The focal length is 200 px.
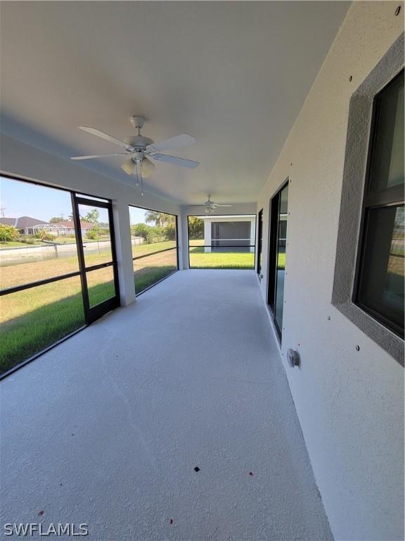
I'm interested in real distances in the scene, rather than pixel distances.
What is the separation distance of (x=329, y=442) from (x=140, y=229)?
5.91 meters

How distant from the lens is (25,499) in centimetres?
121

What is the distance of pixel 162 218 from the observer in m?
7.44

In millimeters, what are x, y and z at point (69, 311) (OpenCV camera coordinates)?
(-2342, 723, 3592)

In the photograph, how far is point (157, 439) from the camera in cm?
153

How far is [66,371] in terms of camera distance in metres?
2.32

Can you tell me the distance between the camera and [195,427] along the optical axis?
1.62 meters

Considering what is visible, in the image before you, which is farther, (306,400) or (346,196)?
(306,400)

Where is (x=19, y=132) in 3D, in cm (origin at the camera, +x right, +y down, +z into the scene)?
(-183, -138, 204)

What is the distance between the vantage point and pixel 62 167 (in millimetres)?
2756

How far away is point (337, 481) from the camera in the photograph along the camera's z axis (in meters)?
1.01

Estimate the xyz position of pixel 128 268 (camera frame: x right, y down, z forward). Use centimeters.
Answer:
(-160, -5, 439)

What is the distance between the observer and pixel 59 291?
3406 mm

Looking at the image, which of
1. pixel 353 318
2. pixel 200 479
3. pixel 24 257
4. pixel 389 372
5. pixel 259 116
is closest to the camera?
pixel 389 372

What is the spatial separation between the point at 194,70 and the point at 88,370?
2899mm

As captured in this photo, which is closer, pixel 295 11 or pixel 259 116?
pixel 295 11

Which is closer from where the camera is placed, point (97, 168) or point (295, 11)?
point (295, 11)

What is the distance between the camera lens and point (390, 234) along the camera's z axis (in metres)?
0.84

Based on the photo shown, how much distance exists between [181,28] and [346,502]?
7.81 ft

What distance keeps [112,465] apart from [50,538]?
0.37m

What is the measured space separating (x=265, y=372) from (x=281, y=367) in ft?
0.73

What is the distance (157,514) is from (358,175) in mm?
2081

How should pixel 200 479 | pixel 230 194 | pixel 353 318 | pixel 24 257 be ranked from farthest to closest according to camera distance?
pixel 230 194
pixel 24 257
pixel 200 479
pixel 353 318
